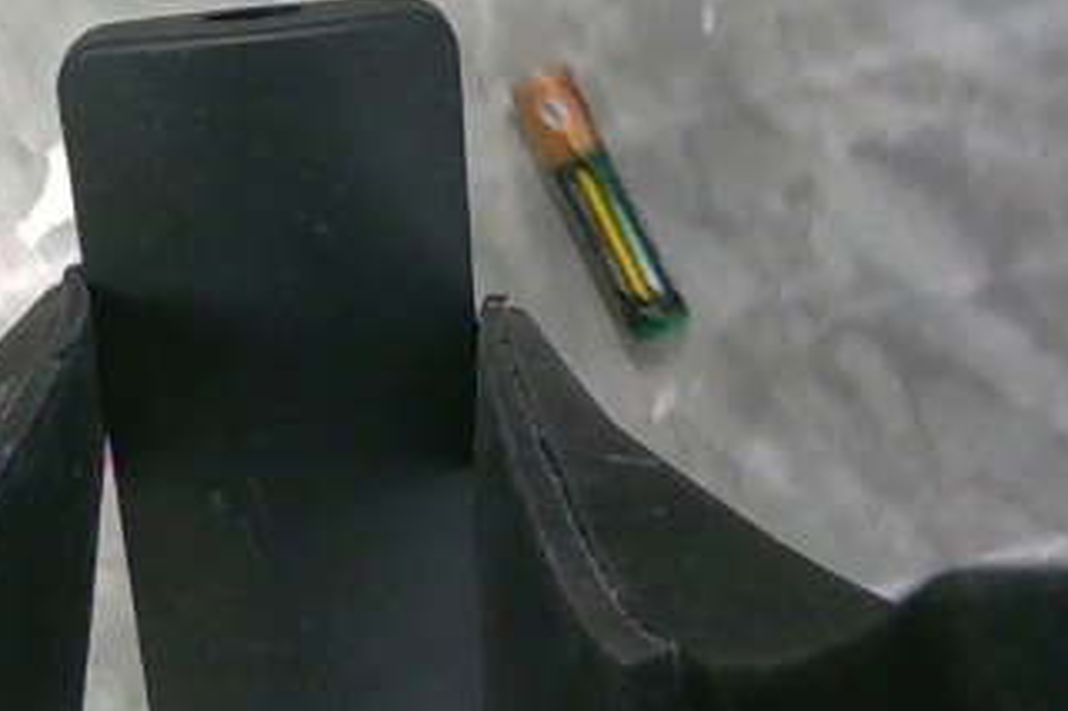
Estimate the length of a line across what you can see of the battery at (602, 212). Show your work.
Real size: about 4.4 cm
Edges: (534, 76), (664, 335)
Apparent size = sqrt((664 - 534)^2 + (335 - 76)^2) = 290 px
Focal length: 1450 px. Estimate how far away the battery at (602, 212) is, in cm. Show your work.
Depth = focal length * real size / apparent size = 1450 * 4.4 / 290 = 22.0 cm
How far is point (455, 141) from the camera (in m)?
0.138
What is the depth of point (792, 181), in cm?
21.7
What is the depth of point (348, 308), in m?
0.141
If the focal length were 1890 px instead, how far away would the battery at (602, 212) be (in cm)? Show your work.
Depth = focal length * real size / apparent size = 1890 * 4.4 / 290 = 28.7 cm
